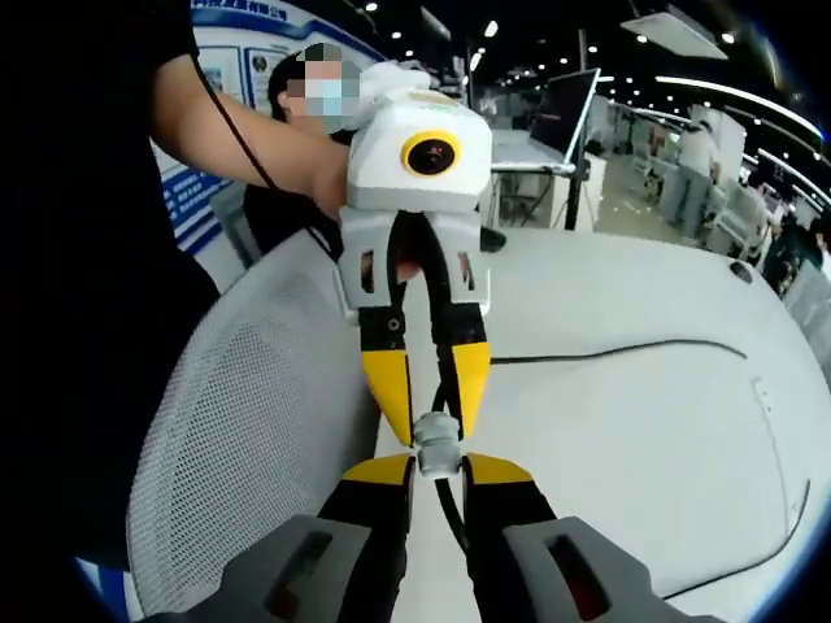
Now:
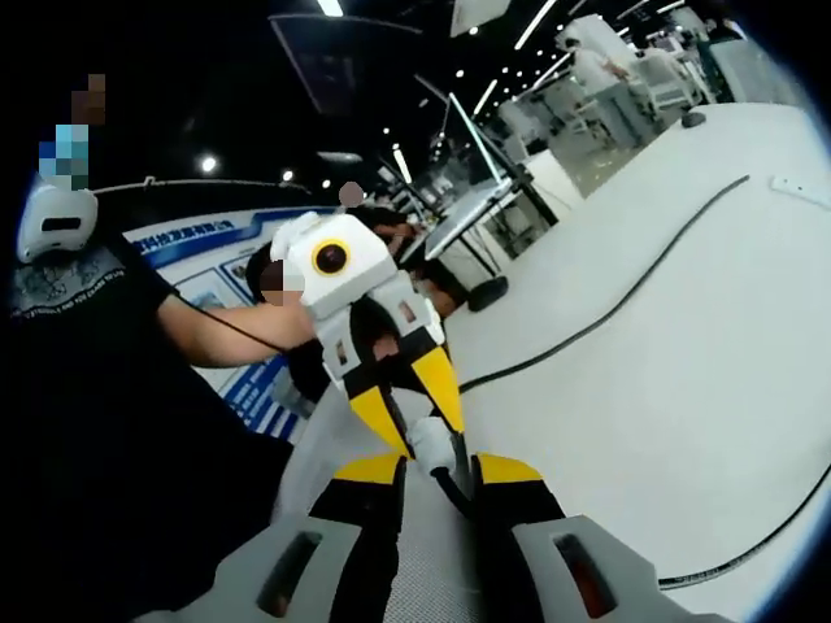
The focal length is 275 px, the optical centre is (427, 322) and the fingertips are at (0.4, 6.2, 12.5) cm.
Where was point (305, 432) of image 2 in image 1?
[239, 283]
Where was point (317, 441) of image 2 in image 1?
[246, 298]
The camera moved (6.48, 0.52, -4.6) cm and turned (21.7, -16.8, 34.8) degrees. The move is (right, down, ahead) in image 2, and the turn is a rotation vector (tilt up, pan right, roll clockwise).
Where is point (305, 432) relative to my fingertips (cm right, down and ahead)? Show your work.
Same point in image 1: (239, 283)
Lens distortion: too large to triangulate
Depth by eye ≈ 27.7 cm
Right of the camera ≈ -14.0 cm
Down from the camera ≈ 12.7 cm
Offset = (right, down, depth) − fingertips = (-14.0, 12.7, 27.7) − (0.4, 6.2, 12.5) = (-14.4, 6.5, 15.2) cm
Between the fingers? no
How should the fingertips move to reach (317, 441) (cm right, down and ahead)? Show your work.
Same point in image 1: (246, 298)
Lens distortion: too large to triangulate
Depth by eye ≈ 27.5 cm
Right of the camera ≈ -12.6 cm
Down from the camera ≈ 13.6 cm
Offset = (right, down, depth) − fingertips = (-12.6, 13.6, 27.5) − (0.4, 6.2, 12.5) = (-13.0, 7.4, 15.0) cm
Between the fingers? no
